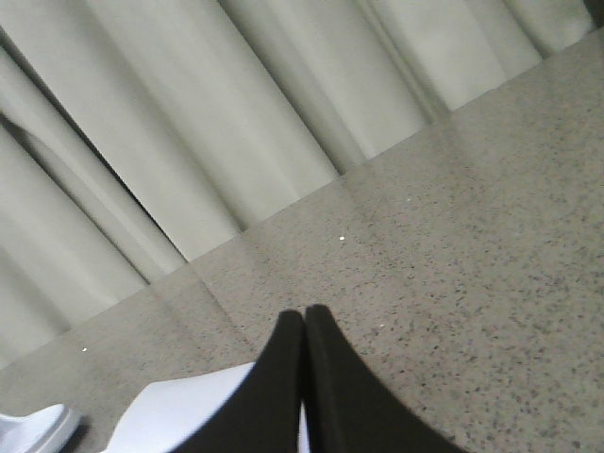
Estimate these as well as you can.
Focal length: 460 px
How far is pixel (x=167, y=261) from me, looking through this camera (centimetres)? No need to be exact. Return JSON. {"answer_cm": 69}
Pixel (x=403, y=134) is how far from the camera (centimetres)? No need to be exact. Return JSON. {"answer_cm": 62}
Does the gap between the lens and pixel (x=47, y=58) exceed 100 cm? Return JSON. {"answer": false}
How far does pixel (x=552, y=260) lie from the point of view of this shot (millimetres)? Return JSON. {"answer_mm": 257}
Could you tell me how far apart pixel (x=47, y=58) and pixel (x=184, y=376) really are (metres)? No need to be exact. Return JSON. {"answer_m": 0.45}
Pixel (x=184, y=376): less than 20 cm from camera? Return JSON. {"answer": false}
